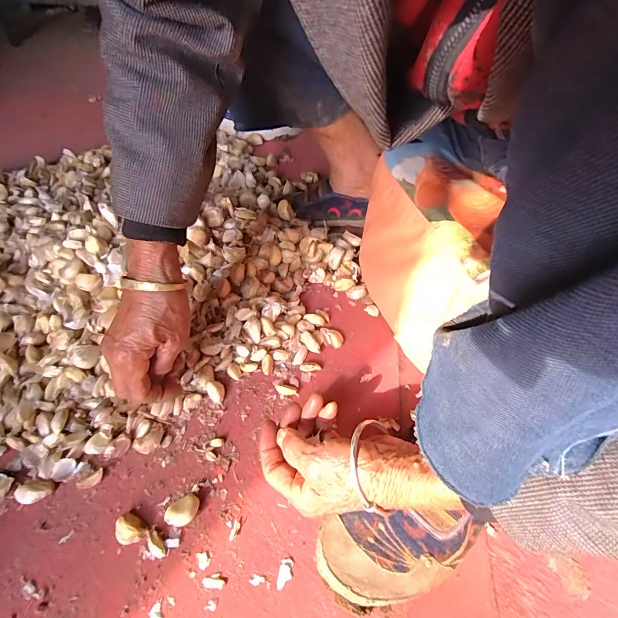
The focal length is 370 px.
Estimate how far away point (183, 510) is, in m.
0.316
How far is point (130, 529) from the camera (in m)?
0.309
